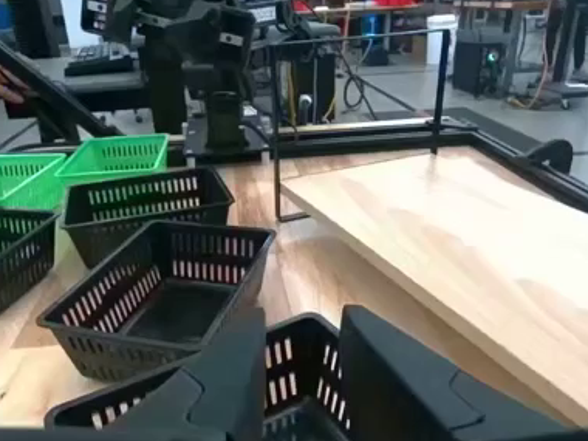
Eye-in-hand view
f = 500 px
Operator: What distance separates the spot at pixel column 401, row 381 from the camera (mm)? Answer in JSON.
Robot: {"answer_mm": 75}
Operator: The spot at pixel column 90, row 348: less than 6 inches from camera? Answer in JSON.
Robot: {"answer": false}
